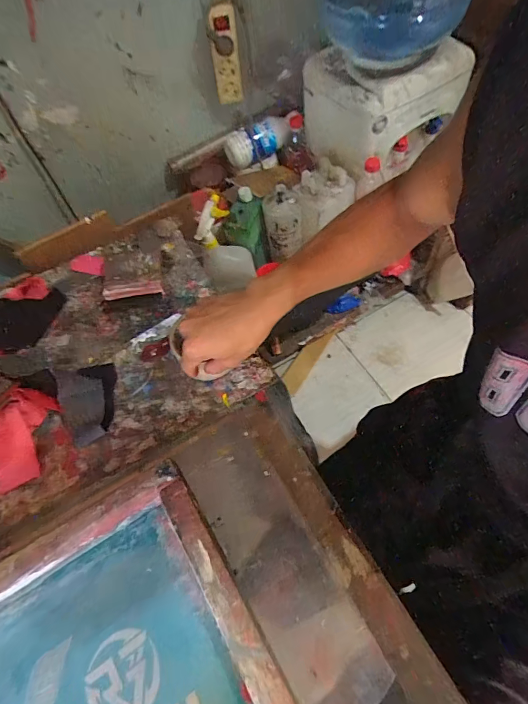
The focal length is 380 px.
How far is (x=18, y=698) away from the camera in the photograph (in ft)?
1.23

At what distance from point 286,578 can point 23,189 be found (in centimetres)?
85.7

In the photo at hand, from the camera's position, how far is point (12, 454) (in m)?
0.49

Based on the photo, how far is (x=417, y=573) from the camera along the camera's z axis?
1.405 feet

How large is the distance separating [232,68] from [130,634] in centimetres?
98.0

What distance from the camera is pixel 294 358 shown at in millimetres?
1175

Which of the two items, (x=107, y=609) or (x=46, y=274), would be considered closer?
(x=107, y=609)

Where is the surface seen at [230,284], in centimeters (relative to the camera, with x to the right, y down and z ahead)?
(-7.2, -14.6, 82.2)

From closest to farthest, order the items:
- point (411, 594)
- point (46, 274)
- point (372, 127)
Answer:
1. point (411, 594)
2. point (46, 274)
3. point (372, 127)

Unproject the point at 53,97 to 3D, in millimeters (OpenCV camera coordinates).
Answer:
(-393, -475, 710)

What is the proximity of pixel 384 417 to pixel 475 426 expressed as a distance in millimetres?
115

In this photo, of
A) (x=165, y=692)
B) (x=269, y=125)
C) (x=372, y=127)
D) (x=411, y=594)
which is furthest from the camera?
(x=269, y=125)

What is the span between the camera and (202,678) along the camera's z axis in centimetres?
37.5

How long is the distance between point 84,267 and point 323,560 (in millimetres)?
563

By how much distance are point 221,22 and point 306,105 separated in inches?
8.85

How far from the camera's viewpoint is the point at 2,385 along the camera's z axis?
49.5cm

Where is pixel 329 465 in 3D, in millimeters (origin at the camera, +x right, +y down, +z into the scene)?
(89, 155, 524)

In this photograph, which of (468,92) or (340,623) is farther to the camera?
(468,92)

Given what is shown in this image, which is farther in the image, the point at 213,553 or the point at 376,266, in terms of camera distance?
the point at 376,266

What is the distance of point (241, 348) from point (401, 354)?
2.867ft

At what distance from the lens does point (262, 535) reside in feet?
1.41

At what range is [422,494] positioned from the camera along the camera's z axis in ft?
1.50

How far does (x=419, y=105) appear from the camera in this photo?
732mm
